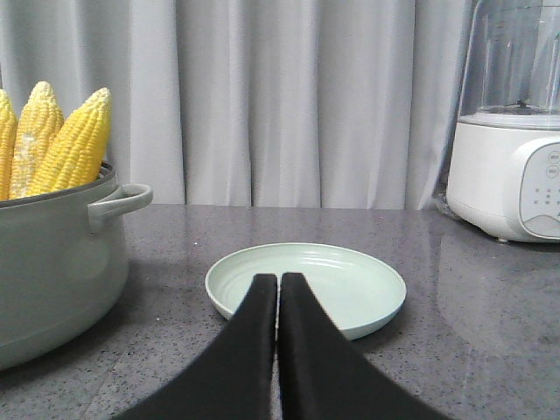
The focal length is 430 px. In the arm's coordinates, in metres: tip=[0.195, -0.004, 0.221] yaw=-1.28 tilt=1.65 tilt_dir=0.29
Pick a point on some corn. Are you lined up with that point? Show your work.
Corn: pixel (41, 118)
Spot straight below the gripper: below the picture
Gap right in the picture ≈ -0.239 m
Gap up in the picture ≈ 0.342 m
Picture right, in the arm's axes = (cos(yaw), sin(yaw)) = (cos(-1.28), sin(-1.28)) = (0.287, -0.958)
Picture up, in the arm's axes = (-sin(yaw), cos(yaw)) = (0.958, 0.287)
Move = gap right × picture right + gap up × picture up = -0.239 × (0.287, -0.958) + 0.342 × (0.958, 0.287) = (0.259, 0.327) m
Goal = tip + move = (0.195, -0.004) + (0.259, 0.327) = (0.454, 0.323) m
Length of the move = √(0.259² + 0.327²) = 0.417 m
Lined up (within 0.02 m)? 0.417 ≥ 0.02, so no
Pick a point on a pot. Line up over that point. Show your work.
Pot: pixel (63, 247)
Spot straight below the gripper: below the picture
Gap right in the picture ≈ -0.160 m
Gap up in the picture ≈ 0.197 m
Picture right, in the arm's axes = (cos(yaw), sin(yaw)) = (cos(-1.28), sin(-1.28)) = (0.287, -0.958)
Picture up, in the arm's axes = (-sin(yaw), cos(yaw)) = (0.958, 0.287)
Move = gap right × picture right + gap up × picture up = -0.160 × (0.287, -0.958) + 0.197 × (0.958, 0.287) = (0.143, 0.210) m
Goal = tip + move = (0.195, -0.004) + (0.143, 0.210) = (0.338, 0.206) m
Length of the move = √(0.143² + 0.210²) = 0.254 m
Lined up before the move (within 0.02 m)? 0.254 ≥ 0.02, so no
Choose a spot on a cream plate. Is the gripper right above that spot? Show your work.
Cream plate: pixel (360, 292)
Spot straight below the gripper: below the picture
Gap right in the picture ≈ 0.086 m
Gap up in the picture ≈ 0.292 m
Picture right, in the arm's axes = (cos(yaw), sin(yaw)) = (cos(-1.28), sin(-1.28)) = (0.287, -0.958)
Picture up, in the arm's axes = (-sin(yaw), cos(yaw)) = (0.958, 0.287)
Move = gap right × picture right + gap up × picture up = 0.086 × (0.287, -0.958) + 0.292 × (0.958, 0.287) = (0.304, 0.001) m
Goal = tip + move = (0.195, -0.004) + (0.304, 0.001) = (0.499, -0.003) m
Length of the move = √(0.304² + 0.001²) = 0.304 m
Lined up (within 0.02 m)? 0.304 ≥ 0.02, so no
